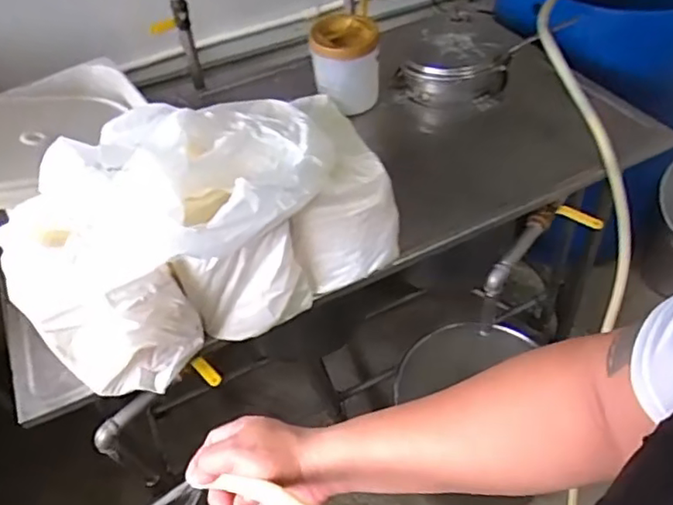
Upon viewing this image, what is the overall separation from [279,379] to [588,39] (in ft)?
3.628

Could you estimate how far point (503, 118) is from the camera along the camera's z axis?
126.3 cm

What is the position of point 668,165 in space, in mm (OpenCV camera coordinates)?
(933, -245, 1698)

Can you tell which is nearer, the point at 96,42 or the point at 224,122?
the point at 224,122

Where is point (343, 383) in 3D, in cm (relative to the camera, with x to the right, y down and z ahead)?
(2.2, 39.9, 185.4)

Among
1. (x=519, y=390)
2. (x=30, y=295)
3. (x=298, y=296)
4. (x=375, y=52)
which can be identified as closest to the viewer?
(x=519, y=390)

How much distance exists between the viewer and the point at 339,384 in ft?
6.035

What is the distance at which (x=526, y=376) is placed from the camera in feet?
1.527

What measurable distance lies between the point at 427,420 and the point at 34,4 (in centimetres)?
153.2

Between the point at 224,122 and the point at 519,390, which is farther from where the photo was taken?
the point at 224,122

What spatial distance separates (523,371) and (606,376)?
7.2cm

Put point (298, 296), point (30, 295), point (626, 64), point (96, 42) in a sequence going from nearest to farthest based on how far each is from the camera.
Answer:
point (30, 295) → point (298, 296) → point (626, 64) → point (96, 42)

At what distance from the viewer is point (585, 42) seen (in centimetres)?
135.3

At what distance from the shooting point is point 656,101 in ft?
5.152

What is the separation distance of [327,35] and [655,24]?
2.490 ft

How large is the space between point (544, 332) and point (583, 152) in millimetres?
627

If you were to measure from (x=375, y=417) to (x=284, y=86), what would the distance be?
104.8 cm

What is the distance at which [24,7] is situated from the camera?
1.533 m

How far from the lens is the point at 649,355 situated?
355 mm

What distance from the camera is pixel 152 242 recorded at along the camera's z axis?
2.386 feet

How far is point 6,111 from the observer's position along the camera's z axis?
1.069 m

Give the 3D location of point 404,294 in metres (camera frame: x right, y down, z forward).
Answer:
(0.186, 0.115, 1.650)
